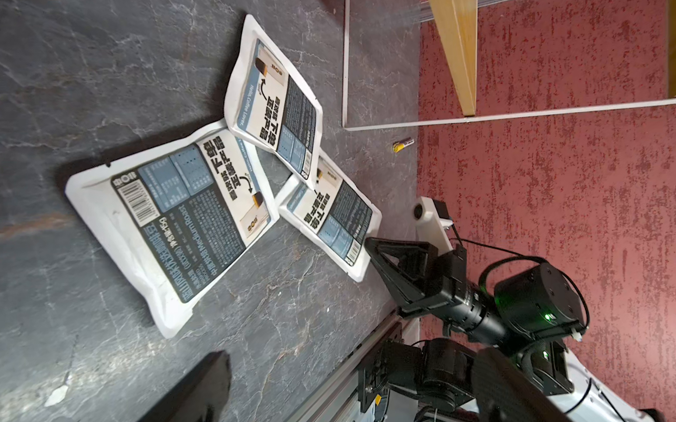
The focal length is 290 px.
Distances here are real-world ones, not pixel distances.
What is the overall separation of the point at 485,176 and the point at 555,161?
154 millimetres

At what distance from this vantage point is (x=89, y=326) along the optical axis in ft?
0.52

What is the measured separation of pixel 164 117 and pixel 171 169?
32 millimetres

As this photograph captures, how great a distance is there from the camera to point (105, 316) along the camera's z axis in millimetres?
163

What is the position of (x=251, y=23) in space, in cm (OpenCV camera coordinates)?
(-6.7, -13.7, 22.7)

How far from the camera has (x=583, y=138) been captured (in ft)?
2.10

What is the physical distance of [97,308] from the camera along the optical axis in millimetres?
160

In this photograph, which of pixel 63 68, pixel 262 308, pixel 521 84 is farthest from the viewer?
pixel 521 84

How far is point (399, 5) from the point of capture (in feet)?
1.92

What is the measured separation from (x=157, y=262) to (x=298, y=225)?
13.4 centimetres

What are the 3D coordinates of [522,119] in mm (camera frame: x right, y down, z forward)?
(456, -212, 696)

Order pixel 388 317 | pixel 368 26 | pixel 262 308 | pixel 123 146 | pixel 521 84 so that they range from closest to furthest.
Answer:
pixel 123 146 < pixel 262 308 < pixel 368 26 < pixel 388 317 < pixel 521 84

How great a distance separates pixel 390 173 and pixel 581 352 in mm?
583

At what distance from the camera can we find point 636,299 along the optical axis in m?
0.60

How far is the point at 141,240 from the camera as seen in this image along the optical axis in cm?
16.6

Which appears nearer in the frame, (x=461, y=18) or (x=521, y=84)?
(x=461, y=18)

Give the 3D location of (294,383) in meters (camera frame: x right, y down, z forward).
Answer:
(-0.043, 0.164, 0.313)

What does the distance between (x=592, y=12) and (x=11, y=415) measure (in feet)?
3.31

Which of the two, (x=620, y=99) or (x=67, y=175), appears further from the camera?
(x=620, y=99)

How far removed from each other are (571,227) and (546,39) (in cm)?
42.6

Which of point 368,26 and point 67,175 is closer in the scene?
point 67,175

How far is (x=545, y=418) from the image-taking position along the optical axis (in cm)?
6.5

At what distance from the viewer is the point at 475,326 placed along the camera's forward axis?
33.0 centimetres
